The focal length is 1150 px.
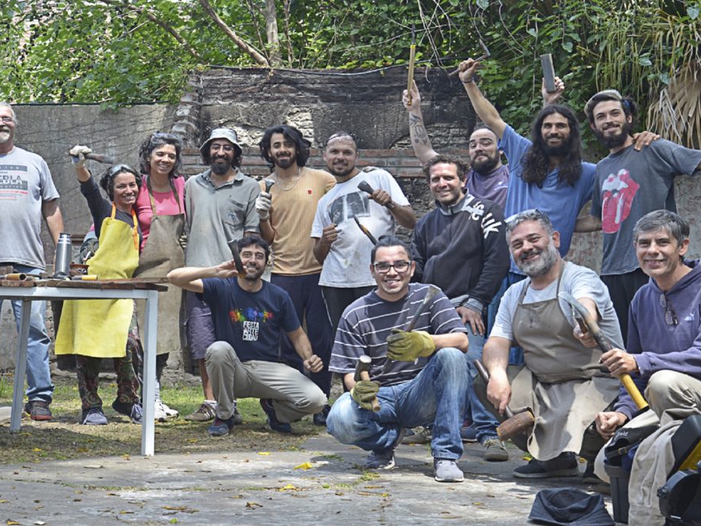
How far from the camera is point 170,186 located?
693 centimetres

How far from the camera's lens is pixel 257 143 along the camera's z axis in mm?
9417

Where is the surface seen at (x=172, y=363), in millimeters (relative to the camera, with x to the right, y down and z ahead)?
(-1355, 765, 8768)

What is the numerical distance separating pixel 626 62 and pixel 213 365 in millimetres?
3921

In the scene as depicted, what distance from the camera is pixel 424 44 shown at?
32.0 feet

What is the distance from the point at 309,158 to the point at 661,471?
5.46m

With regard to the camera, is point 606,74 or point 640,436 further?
point 606,74

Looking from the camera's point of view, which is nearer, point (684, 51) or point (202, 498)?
point (202, 498)

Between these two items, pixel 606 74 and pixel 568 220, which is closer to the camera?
pixel 568 220

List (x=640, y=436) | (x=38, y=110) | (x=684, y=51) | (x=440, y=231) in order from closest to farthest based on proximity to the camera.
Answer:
(x=640, y=436) < (x=440, y=231) < (x=684, y=51) < (x=38, y=110)

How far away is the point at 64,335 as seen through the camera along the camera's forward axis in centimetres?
668

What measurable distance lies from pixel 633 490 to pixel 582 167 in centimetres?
245

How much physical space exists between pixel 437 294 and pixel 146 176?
2.37m

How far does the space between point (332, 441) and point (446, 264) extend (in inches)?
45.7

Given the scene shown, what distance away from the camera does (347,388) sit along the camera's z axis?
530 centimetres

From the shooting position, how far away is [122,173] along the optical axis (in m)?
6.75

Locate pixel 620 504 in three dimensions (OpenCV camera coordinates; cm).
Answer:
(97, 86, 410)

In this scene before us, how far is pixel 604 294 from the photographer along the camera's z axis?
5.01m

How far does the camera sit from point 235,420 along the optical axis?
6779mm

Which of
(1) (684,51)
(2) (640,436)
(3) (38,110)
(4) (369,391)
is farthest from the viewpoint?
(3) (38,110)

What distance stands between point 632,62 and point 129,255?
3969 millimetres

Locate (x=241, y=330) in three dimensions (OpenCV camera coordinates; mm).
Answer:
(-621, 380, 6528)

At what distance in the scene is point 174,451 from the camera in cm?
588
